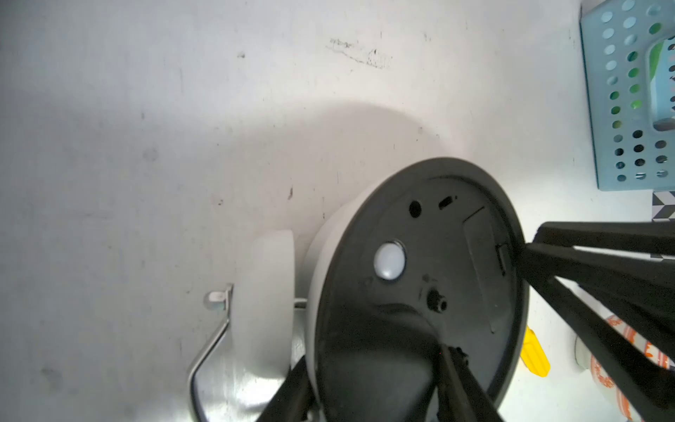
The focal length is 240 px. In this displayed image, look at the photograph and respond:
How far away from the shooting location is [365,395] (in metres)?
0.083

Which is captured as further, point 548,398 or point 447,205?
point 548,398

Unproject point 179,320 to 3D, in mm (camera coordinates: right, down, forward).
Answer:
(-71, 41, 100)

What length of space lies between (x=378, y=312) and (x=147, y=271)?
3.69 inches

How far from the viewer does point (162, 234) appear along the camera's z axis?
3.83 inches

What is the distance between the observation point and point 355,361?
0.270 ft

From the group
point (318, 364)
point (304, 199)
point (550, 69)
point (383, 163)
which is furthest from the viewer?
point (550, 69)

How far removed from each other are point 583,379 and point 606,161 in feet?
0.804

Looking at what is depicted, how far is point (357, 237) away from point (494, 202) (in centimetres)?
8.2

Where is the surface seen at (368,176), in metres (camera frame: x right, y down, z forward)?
(0.014, -0.024, 0.146)

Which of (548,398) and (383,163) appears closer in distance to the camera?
(383,163)

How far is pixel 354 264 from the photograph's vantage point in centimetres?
8.4

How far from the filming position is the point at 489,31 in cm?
19.7

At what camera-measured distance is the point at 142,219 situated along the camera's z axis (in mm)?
95

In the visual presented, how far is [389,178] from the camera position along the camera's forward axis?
0.298 ft

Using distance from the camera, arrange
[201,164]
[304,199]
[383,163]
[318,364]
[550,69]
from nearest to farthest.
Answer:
1. [318,364]
2. [201,164]
3. [304,199]
4. [383,163]
5. [550,69]

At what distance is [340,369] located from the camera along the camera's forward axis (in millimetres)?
80

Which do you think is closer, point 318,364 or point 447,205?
point 318,364

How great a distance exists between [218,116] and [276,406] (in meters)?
0.108

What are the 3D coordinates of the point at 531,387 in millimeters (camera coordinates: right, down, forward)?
(184, 158, 233)

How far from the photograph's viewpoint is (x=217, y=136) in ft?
0.351

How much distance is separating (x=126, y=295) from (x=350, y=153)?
0.391 feet

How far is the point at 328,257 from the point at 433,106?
0.143 metres
